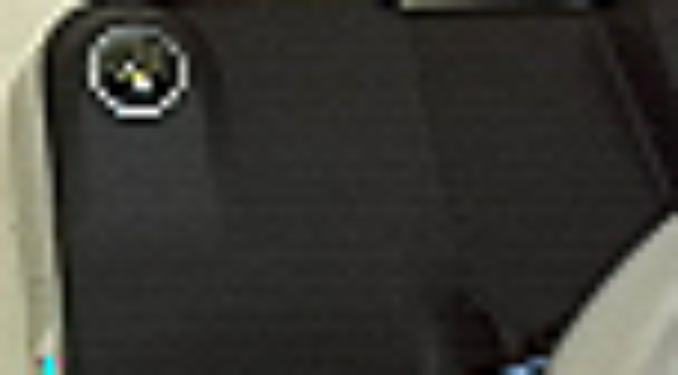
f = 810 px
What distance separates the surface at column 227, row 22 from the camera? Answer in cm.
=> 49.6 centimetres
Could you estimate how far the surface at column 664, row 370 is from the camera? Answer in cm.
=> 16.1 centimetres
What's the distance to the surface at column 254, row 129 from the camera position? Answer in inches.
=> 18.8 inches
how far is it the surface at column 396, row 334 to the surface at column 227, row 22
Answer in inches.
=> 8.4 inches
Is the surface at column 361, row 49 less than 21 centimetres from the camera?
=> nope
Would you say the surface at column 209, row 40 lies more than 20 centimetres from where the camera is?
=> yep
